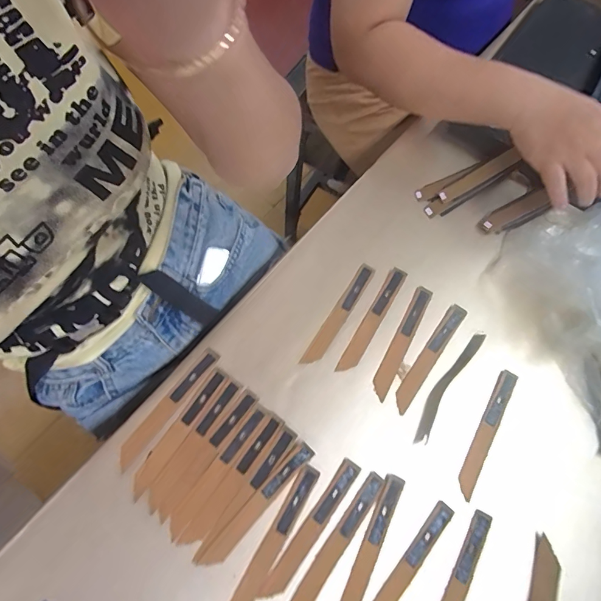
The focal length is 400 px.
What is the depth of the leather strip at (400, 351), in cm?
40.9
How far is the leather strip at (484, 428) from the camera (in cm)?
37.7
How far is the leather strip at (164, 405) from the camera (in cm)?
37.5
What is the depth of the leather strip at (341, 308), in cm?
41.5
